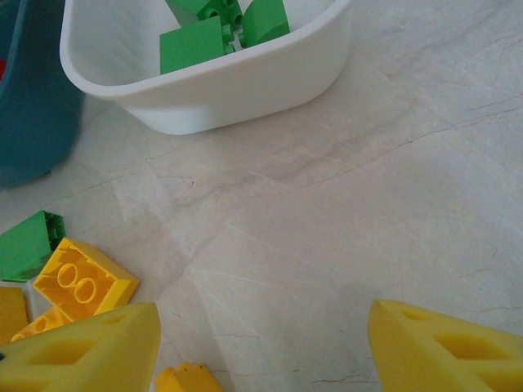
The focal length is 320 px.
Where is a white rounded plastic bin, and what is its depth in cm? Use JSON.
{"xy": [109, 45], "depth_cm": 20.8}
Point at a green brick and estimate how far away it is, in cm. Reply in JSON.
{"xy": [28, 244], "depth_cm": 19.9}
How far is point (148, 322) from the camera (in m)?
0.085
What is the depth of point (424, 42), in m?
0.189
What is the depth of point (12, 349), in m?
0.065
